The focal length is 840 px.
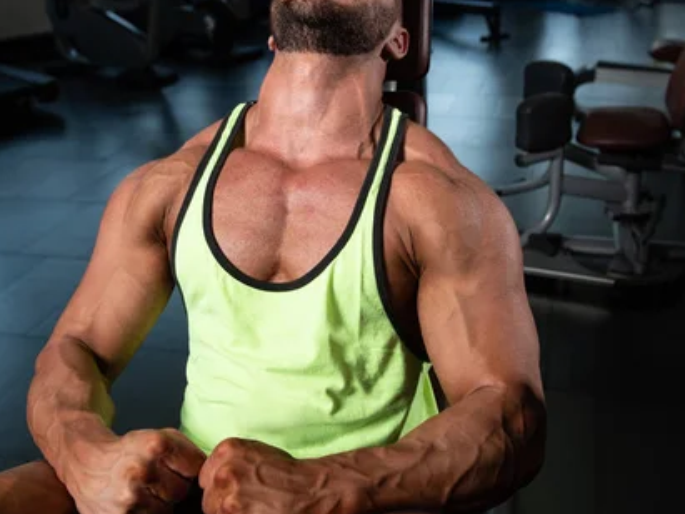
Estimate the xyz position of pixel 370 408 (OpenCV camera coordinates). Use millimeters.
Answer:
(31, 166, 924)

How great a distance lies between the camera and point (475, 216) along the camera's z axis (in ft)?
2.97

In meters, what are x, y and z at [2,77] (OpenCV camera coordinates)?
(-1.61, -0.85, 4.09)

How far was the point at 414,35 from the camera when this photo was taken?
1.14 metres

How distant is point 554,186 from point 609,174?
0.50 feet

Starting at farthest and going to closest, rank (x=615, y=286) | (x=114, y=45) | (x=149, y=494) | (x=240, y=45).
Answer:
(x=240, y=45)
(x=114, y=45)
(x=615, y=286)
(x=149, y=494)

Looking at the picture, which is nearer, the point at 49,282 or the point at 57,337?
the point at 57,337

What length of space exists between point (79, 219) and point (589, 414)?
184cm

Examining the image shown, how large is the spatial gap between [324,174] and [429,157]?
0.41ft

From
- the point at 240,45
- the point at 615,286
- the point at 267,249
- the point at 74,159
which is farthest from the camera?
the point at 240,45

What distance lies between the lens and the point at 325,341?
0.88 m

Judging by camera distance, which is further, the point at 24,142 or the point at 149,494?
the point at 24,142

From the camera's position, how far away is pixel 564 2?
258 inches

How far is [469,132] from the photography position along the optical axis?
354cm

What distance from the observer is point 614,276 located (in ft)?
7.22

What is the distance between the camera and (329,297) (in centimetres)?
88

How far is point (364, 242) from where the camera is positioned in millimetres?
887

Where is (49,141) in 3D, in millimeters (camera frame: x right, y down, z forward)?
(-1269, -503, 3715)

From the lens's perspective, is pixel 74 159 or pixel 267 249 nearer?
pixel 267 249

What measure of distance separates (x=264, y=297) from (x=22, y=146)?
309cm

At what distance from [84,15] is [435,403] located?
4.04 m

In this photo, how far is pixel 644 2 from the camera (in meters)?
6.34

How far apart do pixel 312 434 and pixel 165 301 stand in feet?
0.85
